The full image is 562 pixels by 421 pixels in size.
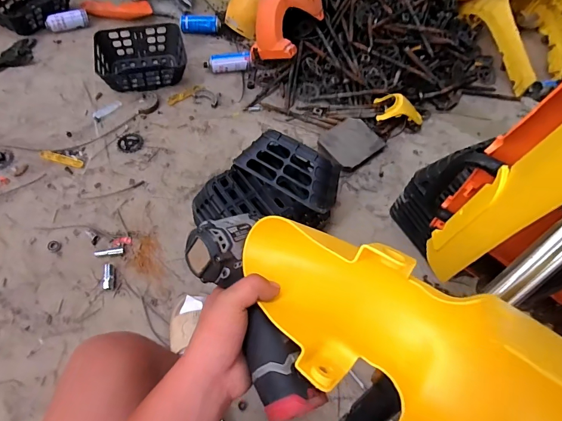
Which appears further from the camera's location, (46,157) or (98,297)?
(46,157)

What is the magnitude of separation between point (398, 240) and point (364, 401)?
768mm

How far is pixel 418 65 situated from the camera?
1.49 meters

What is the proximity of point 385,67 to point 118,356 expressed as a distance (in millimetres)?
1428

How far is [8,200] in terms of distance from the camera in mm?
1022

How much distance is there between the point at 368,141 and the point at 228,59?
24.75 inches

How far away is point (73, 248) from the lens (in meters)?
0.97

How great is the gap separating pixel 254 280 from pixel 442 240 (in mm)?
295

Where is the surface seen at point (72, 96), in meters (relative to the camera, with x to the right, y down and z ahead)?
(-0.782, -0.427, 1.271)

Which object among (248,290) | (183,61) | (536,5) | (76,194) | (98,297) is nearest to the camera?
(248,290)

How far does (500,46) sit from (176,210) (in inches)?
60.33

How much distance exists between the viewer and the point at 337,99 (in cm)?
142.8

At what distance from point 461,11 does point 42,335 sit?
2077 mm

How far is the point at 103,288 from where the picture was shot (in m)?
0.93

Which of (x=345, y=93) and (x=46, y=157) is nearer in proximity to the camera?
(x=46, y=157)

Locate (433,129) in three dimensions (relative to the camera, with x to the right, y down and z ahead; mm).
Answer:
(566, -312, 1461)

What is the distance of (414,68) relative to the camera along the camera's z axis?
147.1cm

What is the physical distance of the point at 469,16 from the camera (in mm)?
1798

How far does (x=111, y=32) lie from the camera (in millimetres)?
1352

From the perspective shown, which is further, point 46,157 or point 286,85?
point 286,85

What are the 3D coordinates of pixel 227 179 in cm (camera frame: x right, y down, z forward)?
(-14.4, -8.2, 93.0)

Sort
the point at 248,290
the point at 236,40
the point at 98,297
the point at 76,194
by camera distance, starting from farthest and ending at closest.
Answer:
1. the point at 236,40
2. the point at 76,194
3. the point at 98,297
4. the point at 248,290

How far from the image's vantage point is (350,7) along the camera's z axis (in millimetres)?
1518
